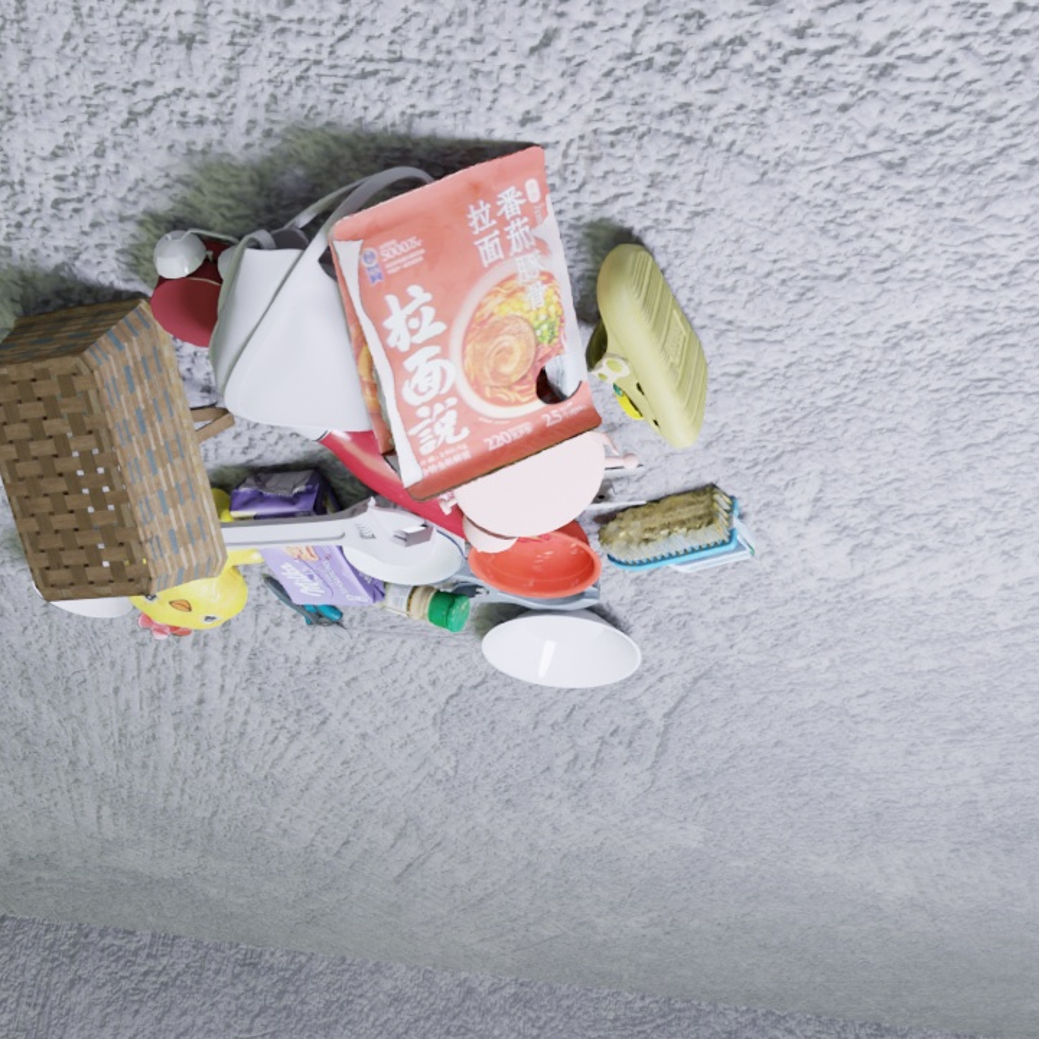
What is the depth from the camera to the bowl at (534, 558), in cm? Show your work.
Edge pixels: (481, 580), (595, 551)
Actual span parallel to the image plane: about 11.5 cm
Apparent span = sqrt((595 - 481)^2 + (580 - 551)^2) = 118 px
Focal length: about 1320 px
Distance from the camera = focal length * actual span / apparent span = 1320 * 11.5 / 118 = 128.6 cm
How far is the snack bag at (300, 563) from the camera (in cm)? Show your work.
Edge pixels: (260, 469), (355, 607)
Actual span parallel to the image plane: about 16.8 cm
Apparent span = sqrt((355 - 260)^2 + (607 - 469)^2) = 168 px
Distance from the camera = focal length * actual span / apparent span = 1320 * 16.8 / 168 = 132.0 cm
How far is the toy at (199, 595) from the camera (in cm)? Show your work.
Edge pixels: (229, 502), (139, 621)
Actual span parallel to the image plane: about 15.5 cm
Apparent span = sqrt((229 - 139)^2 + (621 - 502)^2) = 149 px
Distance from the camera = focal length * actual span / apparent span = 1320 * 15.5 / 149 = 137.3 cm
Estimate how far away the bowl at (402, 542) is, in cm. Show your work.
Edge pixels: (354, 517), (463, 566)
Actual span parallel to the image plane: about 11.6 cm
Apparent span = sqrt((463 - 354)^2 + (566 - 517)^2) = 120 px
Distance from the camera = focal length * actual span / apparent span = 1320 * 11.6 / 120 = 127.6 cm
